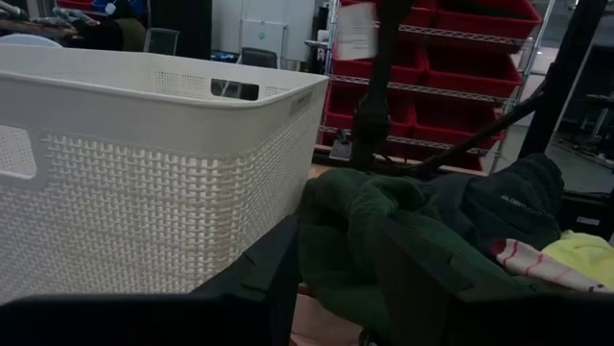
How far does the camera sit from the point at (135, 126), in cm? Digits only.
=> 13.8
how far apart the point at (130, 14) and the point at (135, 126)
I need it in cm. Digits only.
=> 350.0
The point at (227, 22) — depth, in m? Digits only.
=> 3.825
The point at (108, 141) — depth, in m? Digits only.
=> 0.144
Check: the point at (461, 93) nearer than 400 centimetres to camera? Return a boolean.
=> True
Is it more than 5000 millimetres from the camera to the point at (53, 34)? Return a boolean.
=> False
